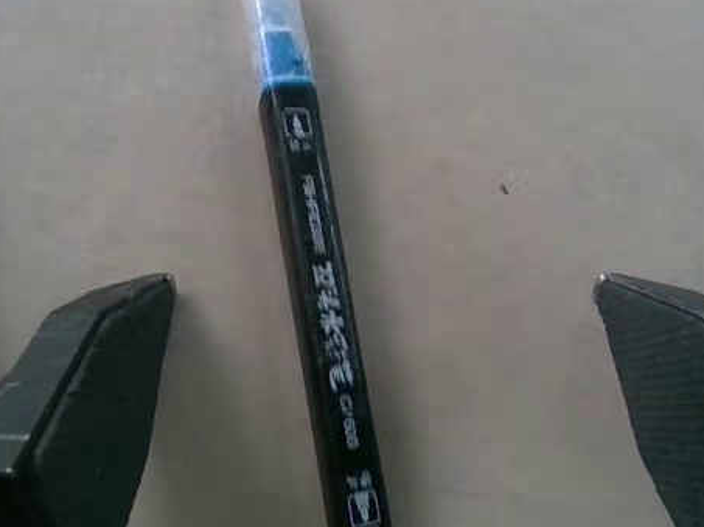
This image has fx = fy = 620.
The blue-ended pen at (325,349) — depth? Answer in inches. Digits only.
4.0
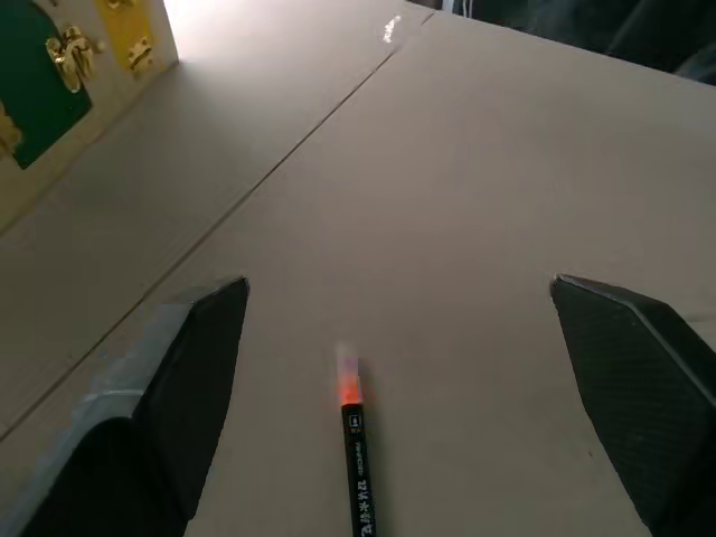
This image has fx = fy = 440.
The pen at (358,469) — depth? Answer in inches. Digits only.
7.4
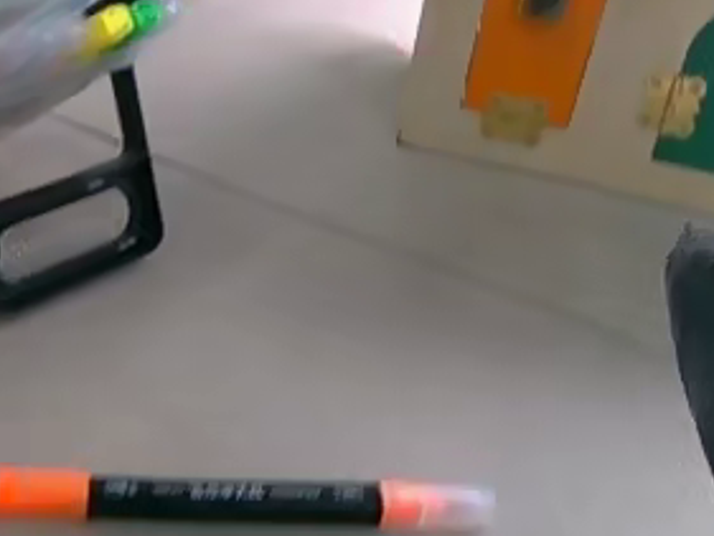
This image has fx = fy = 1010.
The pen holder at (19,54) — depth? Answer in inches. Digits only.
11.4
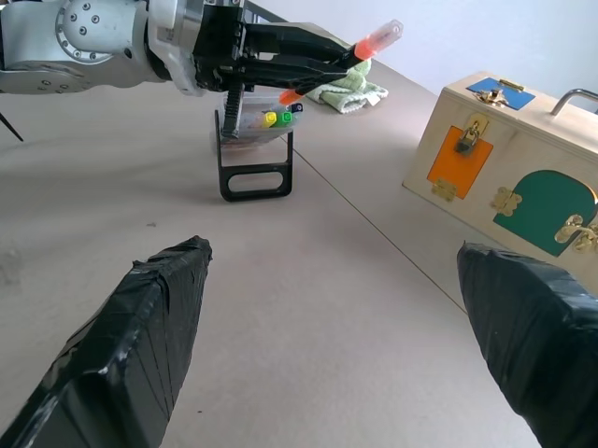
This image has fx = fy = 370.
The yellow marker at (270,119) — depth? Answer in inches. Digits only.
13.3
